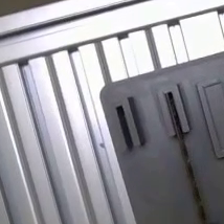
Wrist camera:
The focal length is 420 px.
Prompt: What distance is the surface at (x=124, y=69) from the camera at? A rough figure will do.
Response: 13 inches

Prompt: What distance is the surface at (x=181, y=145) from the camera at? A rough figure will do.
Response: 12 inches

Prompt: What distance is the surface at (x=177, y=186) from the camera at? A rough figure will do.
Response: 12 inches

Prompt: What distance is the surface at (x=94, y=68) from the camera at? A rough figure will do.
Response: 13 inches

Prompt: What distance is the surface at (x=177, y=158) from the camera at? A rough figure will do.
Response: 12 inches

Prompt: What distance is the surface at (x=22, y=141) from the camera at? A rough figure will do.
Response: 13 inches

